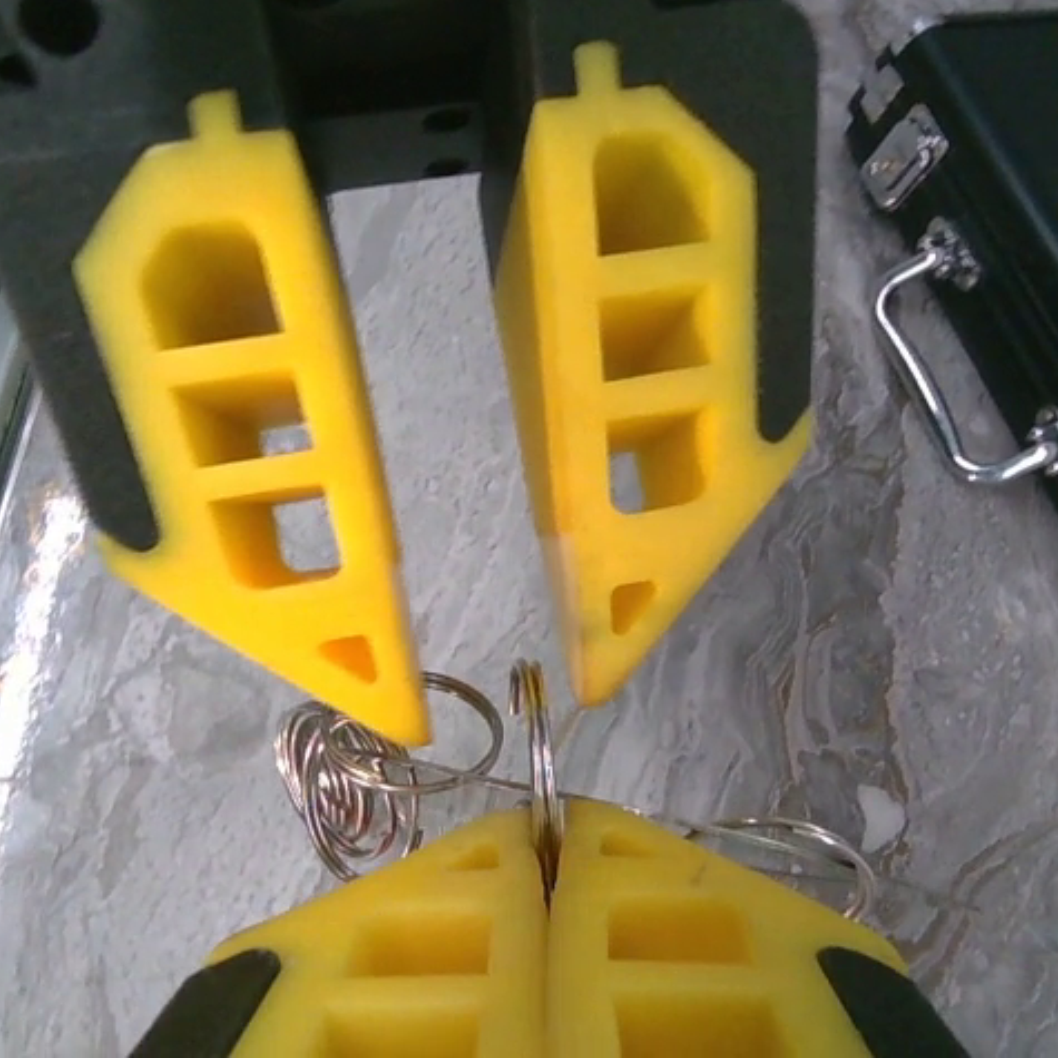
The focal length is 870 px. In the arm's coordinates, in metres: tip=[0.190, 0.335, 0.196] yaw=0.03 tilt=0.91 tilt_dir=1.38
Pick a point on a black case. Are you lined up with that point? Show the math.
Black case: pixel (1056, 154)
Going straight down, the gripper lands at: (383, 904)
Gap right in the picture ≈ 0.249 m
Gap up in the picture ≈ 0.278 m
Picture right, in the arm's axes = (cos(yaw), sin(yaw)) = (cos(0.03), sin(0.03)) = (1.000, 0.030)
Picture up, in the arm's axes = (-sin(yaw), cos(yaw)) = (-0.030, 1.000)
Move = gap right × picture right + gap up × picture up = 0.249 × (1.000, 0.030) + 0.278 × (-0.030, 1.000) = (0.241, 0.285) m
Goal = tip + move = (0.190, 0.335) + (0.241, 0.285) = (0.431, 0.620) m
Distance to move = √(0.241² + 0.285²) = 0.373 m
Lined up (within 0.02 m)? 0.373 ≥ 0.02, so no
